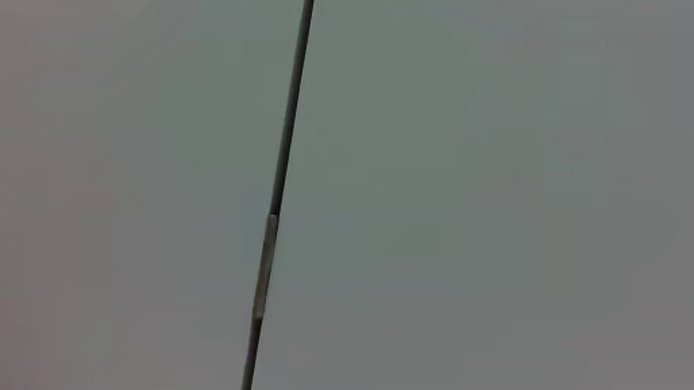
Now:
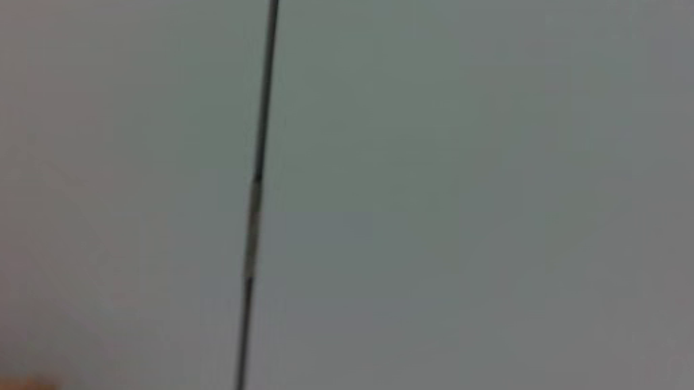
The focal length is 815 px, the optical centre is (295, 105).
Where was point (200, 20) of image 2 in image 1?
[222, 36]
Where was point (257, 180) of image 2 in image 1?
[274, 210]
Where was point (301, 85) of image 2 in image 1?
[329, 110]
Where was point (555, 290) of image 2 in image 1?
[598, 346]
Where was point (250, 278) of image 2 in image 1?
[260, 317]
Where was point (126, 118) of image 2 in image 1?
[134, 136]
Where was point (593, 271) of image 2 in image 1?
[641, 327]
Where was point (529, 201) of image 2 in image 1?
[574, 247]
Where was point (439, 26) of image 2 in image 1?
[484, 54]
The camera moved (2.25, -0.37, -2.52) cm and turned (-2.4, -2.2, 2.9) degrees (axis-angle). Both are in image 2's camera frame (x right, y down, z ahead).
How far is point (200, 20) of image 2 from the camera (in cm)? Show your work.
Same point in image 1: (222, 36)
Lens distortion: small
With the camera's turn undone = (222, 36) rotated by (2.4, 2.2, -2.9) degrees = (249, 5)
Shift in x = 249 - 200 = 49 px
Pixels from centre = 249 - 295 = -46 px
Depth = (focal length * move right - pixels from centre * move ahead) / shift = (815 * 2.25 - (-46) * (-2.52)) / 49 = (1833.75 - 115.92) / 49 = 1717.83 / 49 = 35.1 cm
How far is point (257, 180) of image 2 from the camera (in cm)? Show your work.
Same point in image 1: (274, 210)
Lens distortion: small
With the camera's turn undone = (274, 210) rotated by (2.4, 2.2, -2.9) degrees = (310, 176)
Shift in x = 310 - 257 = 53 px
Pixels from centre = 310 - 295 = 15 px
Depth = (focal length * move right - pixels from centre * move ahead) / shift = (815 * 2.25 - 15 * (-2.52)) / 53 = (1833.75 - (-37.8)) / 53 = 1871.55 / 53 = 35.3 cm
